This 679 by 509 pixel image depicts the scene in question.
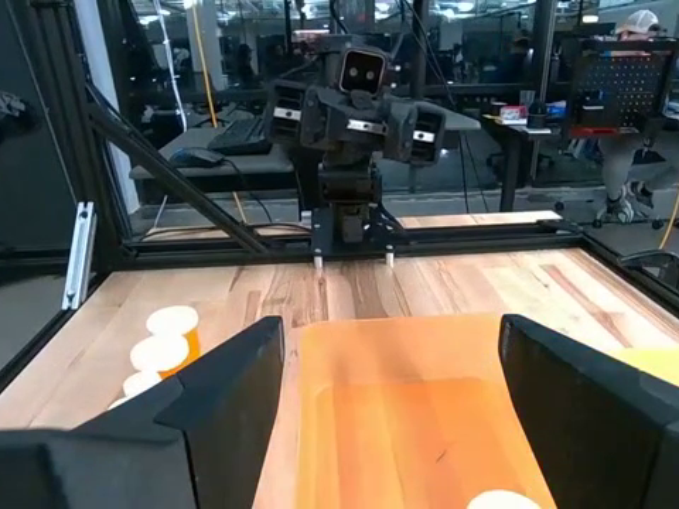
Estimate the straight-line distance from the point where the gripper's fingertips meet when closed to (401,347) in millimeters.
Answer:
325

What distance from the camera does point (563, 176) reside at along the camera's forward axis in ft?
11.562

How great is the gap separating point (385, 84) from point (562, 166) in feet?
11.425

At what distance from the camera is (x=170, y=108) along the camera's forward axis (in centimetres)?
359.7

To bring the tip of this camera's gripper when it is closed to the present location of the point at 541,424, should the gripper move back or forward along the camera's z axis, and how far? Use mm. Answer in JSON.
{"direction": "back", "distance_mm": 23}

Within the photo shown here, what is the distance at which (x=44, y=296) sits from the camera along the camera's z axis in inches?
96.19

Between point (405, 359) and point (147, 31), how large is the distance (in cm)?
377.6

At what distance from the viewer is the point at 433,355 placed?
0.427m

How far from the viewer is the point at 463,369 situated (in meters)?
0.433

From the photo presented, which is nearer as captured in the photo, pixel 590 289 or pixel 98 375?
pixel 98 375

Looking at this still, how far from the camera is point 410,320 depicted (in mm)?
414

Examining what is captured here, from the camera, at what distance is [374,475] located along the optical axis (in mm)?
339

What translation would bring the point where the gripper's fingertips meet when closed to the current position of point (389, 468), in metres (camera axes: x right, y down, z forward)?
(0.024, 0.143, 0.235)

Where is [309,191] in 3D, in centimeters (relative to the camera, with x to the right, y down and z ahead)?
(-7.0, -14.7, 107.5)

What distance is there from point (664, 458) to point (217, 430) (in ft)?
0.196

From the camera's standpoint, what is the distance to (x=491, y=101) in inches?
133.55

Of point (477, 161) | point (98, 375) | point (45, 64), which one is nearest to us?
point (98, 375)

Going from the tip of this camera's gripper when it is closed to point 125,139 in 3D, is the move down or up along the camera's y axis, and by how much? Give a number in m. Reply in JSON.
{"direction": "up", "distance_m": 0.173}

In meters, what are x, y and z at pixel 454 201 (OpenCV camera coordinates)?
(0.862, -0.396, 3.399)

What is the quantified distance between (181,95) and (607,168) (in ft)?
10.150

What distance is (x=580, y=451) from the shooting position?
0.240 feet

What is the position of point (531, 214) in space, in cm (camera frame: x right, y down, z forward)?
(35.2, -7.4, 83.0)

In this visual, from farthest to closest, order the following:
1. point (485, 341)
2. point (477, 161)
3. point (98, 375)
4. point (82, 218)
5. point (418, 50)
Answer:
1. point (477, 161)
2. point (418, 50)
3. point (82, 218)
4. point (98, 375)
5. point (485, 341)

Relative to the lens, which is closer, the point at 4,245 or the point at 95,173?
the point at 95,173

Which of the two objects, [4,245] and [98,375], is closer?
[98,375]

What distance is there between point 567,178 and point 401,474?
3.714 m

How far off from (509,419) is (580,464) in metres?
0.346
